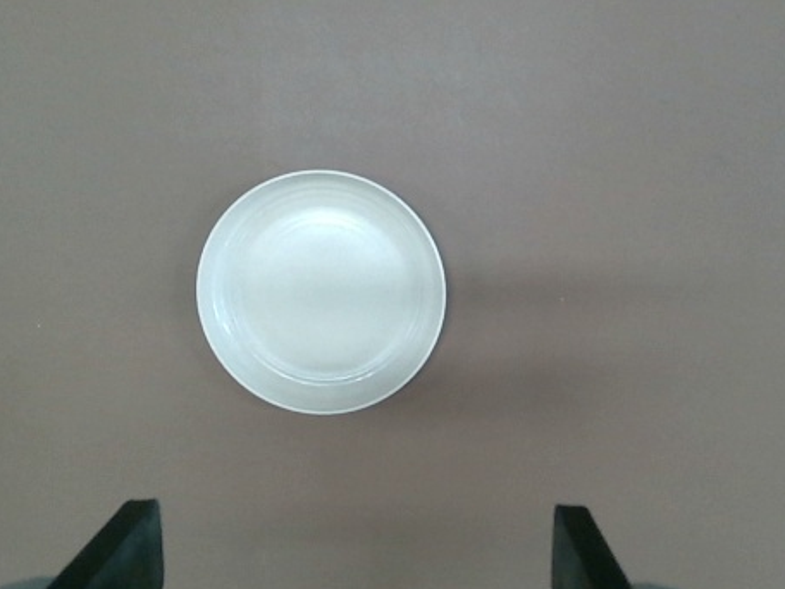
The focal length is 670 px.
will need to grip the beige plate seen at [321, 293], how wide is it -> 19.9 centimeters.
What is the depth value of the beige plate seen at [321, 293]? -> 55.0 centimeters.
